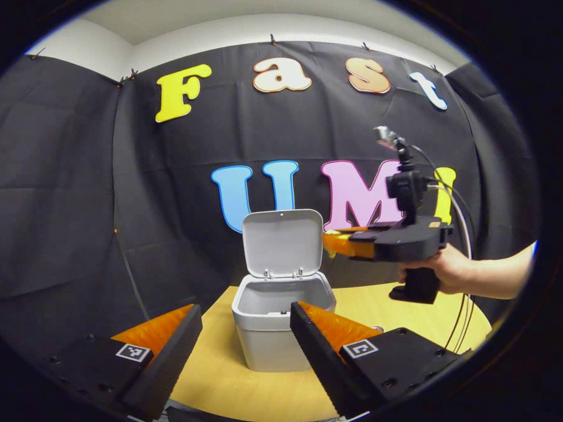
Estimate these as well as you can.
How big is the depth gap between the point at <122, 288> and the open garbage bin @ <279, 323>?

Just about 27.2 cm.

How big is the depth gap between the point at <273, 244> and the point at <298, 317>?

Just about 36.9 cm.

How big is the depth gap between the point at <371, 165> and the point at <311, 348>?

Just about 59.7 cm.

How far is it from the point at <311, 348> over to the open garbage bin @ <279, 323>?

About 28.2 cm.

If I'm looking through this camera, how far away is the point at <234, 127>?

69.8 cm or so.

Say whether the point at <113, 290> is located less than 30 cm from the camera that shot this. Return a boolean.

False

